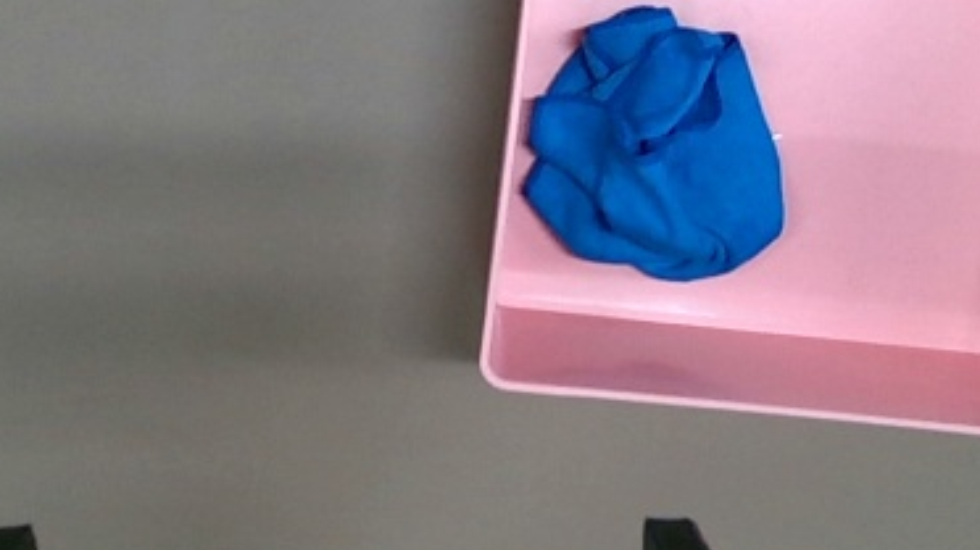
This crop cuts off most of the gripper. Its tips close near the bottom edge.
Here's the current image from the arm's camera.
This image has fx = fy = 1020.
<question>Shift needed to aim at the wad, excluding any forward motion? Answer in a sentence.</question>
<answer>Go 14.4 cm right and 1.3 cm up.</answer>
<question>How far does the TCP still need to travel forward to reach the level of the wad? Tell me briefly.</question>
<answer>38.4 cm ahead.</answer>
